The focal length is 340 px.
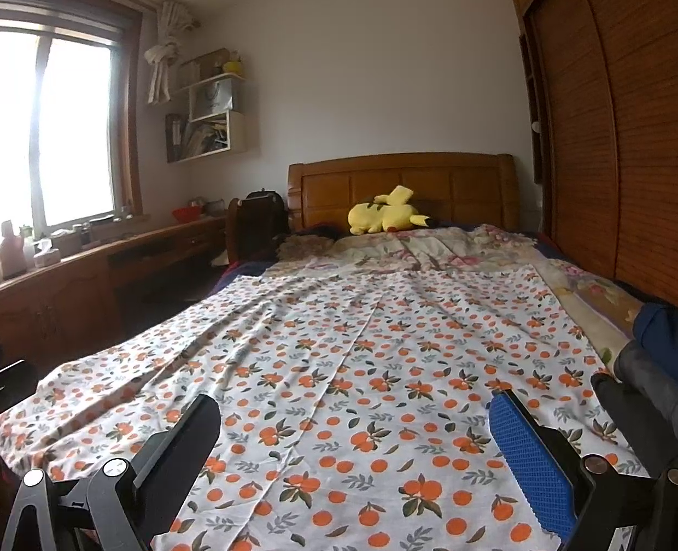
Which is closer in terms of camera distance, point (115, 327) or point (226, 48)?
point (115, 327)

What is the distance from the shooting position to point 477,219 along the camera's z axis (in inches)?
77.97

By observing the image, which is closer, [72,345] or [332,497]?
[332,497]

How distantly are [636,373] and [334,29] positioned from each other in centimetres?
260.4

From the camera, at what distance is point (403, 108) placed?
205.2 cm

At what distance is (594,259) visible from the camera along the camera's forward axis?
1.09 metres

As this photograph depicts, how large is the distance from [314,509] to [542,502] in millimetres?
323

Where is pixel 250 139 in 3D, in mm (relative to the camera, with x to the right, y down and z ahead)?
(-672, -1028, 2330)

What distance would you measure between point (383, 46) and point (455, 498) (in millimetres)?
2501

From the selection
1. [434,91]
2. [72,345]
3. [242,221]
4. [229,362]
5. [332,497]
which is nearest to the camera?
[332,497]

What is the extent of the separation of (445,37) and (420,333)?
2169mm

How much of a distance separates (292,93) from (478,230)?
1.61m

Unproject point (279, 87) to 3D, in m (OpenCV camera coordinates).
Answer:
(-0.448, -1.396, 2.181)

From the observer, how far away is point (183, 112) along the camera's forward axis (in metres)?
2.20

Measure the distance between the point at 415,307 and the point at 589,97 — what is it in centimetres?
116.7

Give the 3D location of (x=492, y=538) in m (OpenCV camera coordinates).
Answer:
(0.145, 0.248, 0.221)

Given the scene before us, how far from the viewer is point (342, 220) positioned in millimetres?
2178

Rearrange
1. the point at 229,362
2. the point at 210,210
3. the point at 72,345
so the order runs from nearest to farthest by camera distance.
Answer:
the point at 229,362 → the point at 72,345 → the point at 210,210

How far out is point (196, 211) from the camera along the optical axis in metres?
2.29

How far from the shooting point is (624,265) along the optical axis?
850 millimetres

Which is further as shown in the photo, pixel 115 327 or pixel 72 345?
pixel 115 327

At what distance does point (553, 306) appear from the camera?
742 mm

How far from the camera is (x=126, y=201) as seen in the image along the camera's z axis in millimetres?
1915
